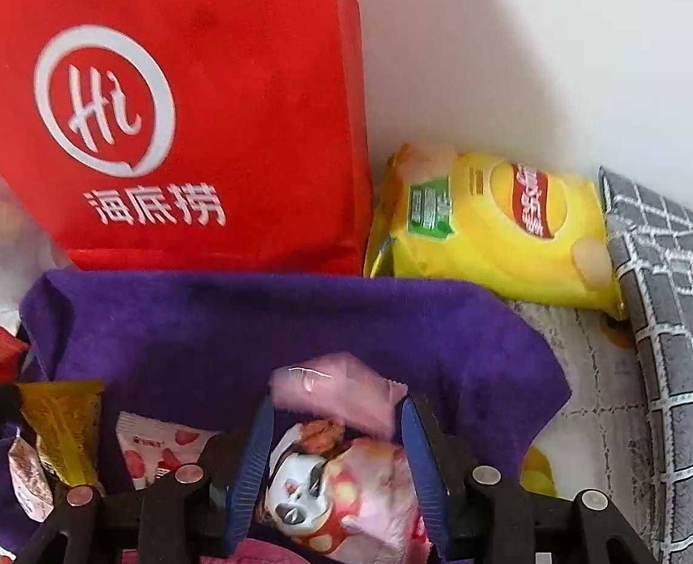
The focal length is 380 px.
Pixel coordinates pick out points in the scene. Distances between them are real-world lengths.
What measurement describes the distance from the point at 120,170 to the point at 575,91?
30.7 cm

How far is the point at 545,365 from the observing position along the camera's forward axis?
0.18 metres

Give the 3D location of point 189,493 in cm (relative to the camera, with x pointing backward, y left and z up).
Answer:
(-6.4, 3.3, -4.3)

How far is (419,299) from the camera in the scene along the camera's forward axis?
205 millimetres

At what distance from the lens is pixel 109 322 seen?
0.779 feet

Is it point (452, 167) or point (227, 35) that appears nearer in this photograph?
point (227, 35)

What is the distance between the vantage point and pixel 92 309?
24.0 centimetres

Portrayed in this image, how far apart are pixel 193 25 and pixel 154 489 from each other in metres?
0.14

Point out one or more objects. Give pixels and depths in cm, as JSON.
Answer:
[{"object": "panda-print packet", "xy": [343, 491], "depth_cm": 13.3}, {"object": "pale pink packet", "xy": [337, 387], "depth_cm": 16.1}, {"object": "purple cloth", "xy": [209, 333], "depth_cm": 22.8}, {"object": "yellow crisp bag", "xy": [501, 223], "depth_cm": 21.9}]

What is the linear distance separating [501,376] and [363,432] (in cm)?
7.8

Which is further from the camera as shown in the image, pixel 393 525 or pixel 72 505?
pixel 393 525

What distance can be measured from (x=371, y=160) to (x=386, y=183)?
1.85 inches

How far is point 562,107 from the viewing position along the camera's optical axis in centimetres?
23.3

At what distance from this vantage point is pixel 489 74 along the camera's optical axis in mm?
224

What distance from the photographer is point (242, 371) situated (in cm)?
21.4

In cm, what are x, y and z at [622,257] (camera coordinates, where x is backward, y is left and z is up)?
(-19.2, -17.6, 1.9)

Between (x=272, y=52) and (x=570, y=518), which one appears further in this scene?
(x=272, y=52)

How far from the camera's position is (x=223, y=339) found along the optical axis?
22.6 cm
